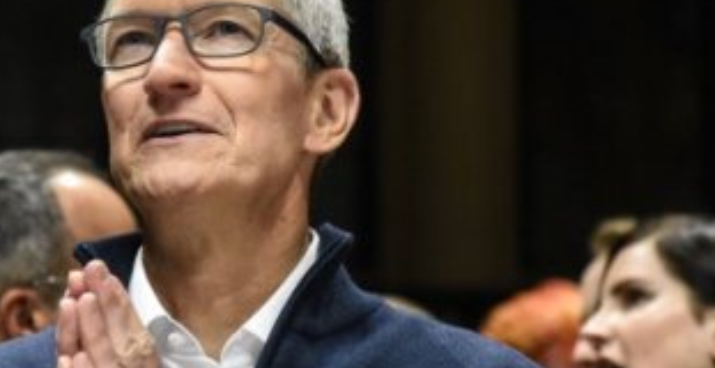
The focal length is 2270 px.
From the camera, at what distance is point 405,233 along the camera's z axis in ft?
28.0

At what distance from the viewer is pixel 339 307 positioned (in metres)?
2.39

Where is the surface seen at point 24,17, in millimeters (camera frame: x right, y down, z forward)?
(-1277, -639, 8642)

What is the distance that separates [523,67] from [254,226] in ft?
21.3

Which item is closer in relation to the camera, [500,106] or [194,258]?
[194,258]

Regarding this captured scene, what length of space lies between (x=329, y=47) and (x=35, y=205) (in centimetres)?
112

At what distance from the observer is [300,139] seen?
2.42 m

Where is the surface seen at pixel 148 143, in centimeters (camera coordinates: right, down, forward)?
(-22, -4, 235)

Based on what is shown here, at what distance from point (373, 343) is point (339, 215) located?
20.5 ft

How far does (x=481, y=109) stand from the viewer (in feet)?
27.5

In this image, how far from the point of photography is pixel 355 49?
28.3ft

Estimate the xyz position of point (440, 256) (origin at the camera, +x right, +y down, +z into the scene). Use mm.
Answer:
(301, 264, 8334)

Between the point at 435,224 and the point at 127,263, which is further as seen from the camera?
the point at 435,224

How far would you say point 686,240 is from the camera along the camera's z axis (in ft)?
12.7

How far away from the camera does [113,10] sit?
94.8 inches

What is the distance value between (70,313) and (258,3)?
0.42 meters

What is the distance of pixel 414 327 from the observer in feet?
7.80

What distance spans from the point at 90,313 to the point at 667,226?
1976 millimetres

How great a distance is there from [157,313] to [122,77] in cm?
25

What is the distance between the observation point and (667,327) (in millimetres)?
3793

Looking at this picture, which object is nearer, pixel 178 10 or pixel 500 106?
pixel 178 10
